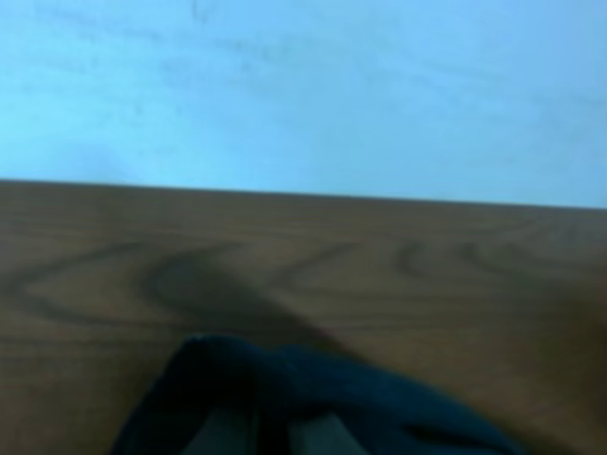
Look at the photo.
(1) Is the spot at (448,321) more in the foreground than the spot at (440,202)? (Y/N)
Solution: Y
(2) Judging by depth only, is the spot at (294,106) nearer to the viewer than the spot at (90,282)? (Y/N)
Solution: N
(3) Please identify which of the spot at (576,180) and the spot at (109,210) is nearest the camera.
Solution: The spot at (109,210) is closest.
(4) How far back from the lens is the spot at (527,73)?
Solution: It's 38.4 cm away.
